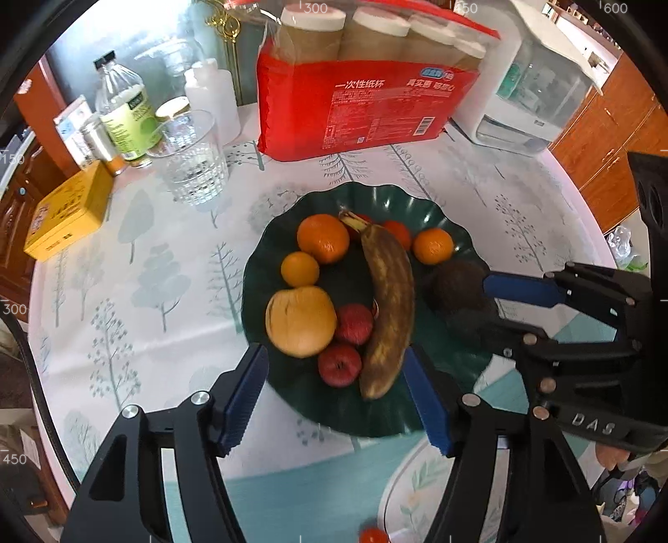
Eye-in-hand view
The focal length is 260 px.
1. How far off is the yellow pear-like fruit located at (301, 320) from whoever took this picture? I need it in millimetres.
176 mm
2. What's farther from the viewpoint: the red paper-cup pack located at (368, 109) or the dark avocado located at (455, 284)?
The red paper-cup pack
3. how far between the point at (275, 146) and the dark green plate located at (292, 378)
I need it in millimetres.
251 mm
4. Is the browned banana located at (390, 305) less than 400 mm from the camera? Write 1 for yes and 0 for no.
1
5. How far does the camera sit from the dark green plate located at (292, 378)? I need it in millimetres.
192 mm
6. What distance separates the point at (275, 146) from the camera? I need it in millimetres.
269 mm
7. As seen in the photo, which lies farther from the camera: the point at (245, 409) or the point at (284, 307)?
The point at (284, 307)
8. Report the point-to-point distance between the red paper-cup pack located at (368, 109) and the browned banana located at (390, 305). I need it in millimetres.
216 mm
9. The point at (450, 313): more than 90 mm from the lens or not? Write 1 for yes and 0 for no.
1
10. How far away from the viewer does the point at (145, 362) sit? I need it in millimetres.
196 mm
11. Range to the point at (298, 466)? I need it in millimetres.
182 mm
